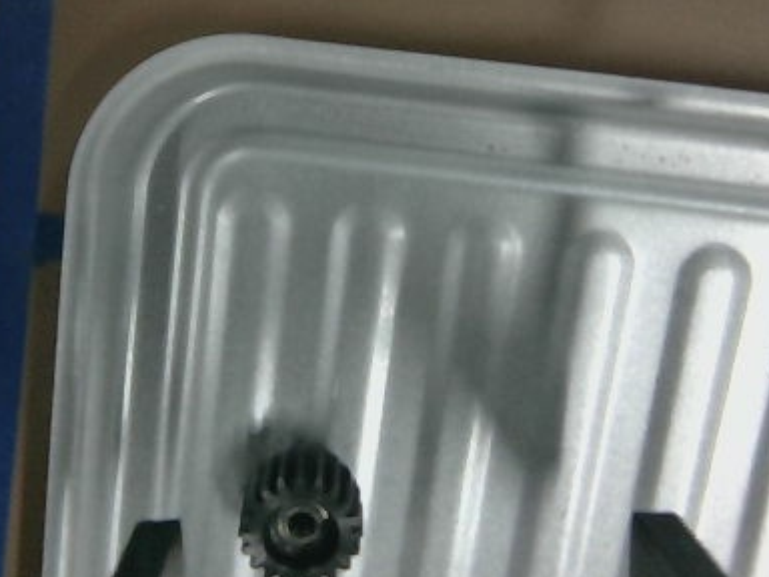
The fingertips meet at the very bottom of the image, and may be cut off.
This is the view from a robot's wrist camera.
In this picture, the small dark bearing gear located at [301, 503] is left of the gripper or right?
Answer:
Easy: left.
Looking at this photo, what's the depth of the small dark bearing gear located at [301, 503]?
Answer:
162 millimeters from the camera.
am i left of the ribbed metal tray located at [563, 299]
(yes/no)
Answer:
yes
Based on the wrist camera, what up or down move of the end effector aligns it with the ribbed metal tray located at [563, 299]?
Answer:
Move 43 millimeters up.
How far ahead of the fingertips, along the gripper's axis, is the ribbed metal tray located at [563, 299]?
Answer:
Looks like 9 millimeters.
